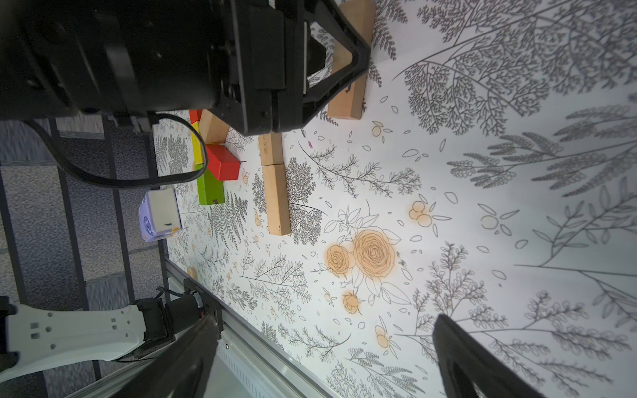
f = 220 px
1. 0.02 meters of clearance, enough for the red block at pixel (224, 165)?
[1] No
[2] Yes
[1] No
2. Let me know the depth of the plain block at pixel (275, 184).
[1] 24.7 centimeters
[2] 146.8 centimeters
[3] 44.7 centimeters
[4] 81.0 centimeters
[1] 24.7 centimeters
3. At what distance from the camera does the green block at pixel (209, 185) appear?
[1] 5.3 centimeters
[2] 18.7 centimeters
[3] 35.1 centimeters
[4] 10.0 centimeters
[3] 35.1 centimeters
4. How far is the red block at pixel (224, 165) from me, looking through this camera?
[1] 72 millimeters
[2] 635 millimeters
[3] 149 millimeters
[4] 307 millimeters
[4] 307 millimeters
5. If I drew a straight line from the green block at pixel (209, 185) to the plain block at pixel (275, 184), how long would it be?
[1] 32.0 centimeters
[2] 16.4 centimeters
[2] 16.4 centimeters
